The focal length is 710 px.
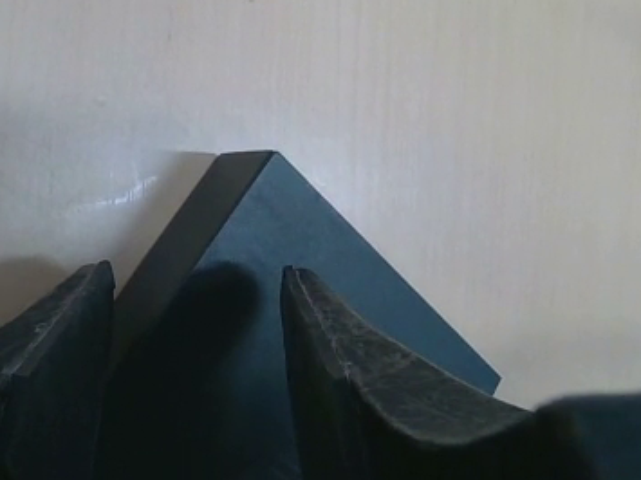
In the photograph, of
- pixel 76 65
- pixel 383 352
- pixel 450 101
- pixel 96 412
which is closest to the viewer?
pixel 383 352

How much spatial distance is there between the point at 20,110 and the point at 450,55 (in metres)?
0.130

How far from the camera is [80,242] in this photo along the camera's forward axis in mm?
150

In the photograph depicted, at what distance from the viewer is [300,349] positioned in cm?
11.2

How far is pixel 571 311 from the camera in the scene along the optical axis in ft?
0.850

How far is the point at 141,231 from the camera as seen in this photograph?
0.521ft

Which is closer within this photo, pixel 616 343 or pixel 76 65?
pixel 76 65

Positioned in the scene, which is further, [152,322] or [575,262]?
[575,262]

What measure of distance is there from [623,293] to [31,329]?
9.23 inches

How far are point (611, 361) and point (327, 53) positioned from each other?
164 millimetres

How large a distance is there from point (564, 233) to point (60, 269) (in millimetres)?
175

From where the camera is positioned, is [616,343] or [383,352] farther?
[616,343]

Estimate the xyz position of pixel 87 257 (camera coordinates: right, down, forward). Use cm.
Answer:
(-5.1, 0.4, 15.1)

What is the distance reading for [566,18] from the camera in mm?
249

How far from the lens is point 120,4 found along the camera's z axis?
151 millimetres

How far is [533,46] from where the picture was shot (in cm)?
23.9

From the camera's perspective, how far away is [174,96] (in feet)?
0.529

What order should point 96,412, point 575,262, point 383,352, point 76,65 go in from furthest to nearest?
point 575,262 > point 76,65 > point 96,412 > point 383,352

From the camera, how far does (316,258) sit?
161 millimetres

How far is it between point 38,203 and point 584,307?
0.195 metres

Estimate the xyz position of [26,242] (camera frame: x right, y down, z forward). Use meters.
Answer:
(-0.062, 0.001, 0.143)

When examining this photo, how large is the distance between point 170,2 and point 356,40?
5.6 cm

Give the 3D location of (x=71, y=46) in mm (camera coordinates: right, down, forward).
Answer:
(-54, -42, 145)
